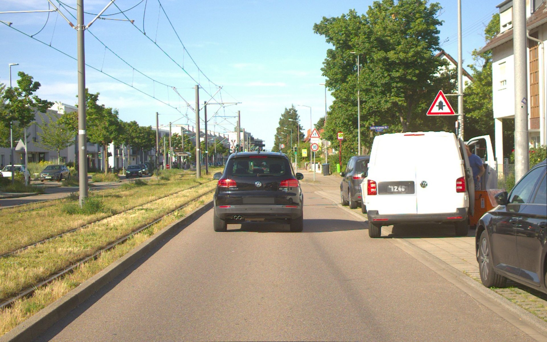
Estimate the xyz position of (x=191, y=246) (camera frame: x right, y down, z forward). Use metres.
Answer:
(-1.38, 1.33, 16.66)

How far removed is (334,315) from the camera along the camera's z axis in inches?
369

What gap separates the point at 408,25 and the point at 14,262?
4911cm

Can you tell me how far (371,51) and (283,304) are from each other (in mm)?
52990

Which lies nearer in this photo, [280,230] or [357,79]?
[280,230]

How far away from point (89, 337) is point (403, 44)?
55.2 meters

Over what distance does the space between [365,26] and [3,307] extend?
54027 millimetres

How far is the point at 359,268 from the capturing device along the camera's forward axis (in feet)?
43.6

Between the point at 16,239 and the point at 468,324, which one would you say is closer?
the point at 468,324

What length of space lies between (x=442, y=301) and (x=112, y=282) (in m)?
3.98

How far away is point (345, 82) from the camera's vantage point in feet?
223

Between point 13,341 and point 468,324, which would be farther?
point 468,324

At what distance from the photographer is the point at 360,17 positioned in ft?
220

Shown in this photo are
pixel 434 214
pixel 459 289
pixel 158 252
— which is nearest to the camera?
pixel 459 289

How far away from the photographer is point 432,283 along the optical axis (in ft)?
38.4

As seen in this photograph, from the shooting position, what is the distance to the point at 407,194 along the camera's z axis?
1756 centimetres

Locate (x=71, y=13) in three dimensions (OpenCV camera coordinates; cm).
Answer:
(-576, -440, 2806)

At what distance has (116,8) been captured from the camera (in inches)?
1102

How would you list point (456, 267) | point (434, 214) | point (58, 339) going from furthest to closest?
1. point (434, 214)
2. point (456, 267)
3. point (58, 339)

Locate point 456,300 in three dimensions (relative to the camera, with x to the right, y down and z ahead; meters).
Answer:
(1.94, 1.39, 10.26)

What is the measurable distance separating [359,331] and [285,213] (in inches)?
416

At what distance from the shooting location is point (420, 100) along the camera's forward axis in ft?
212

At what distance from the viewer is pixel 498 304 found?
10.0 meters
